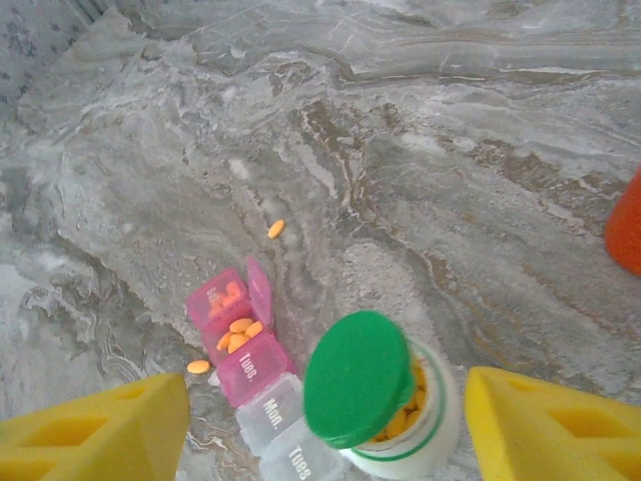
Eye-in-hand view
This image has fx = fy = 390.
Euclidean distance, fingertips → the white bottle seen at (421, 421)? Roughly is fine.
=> ~4 cm
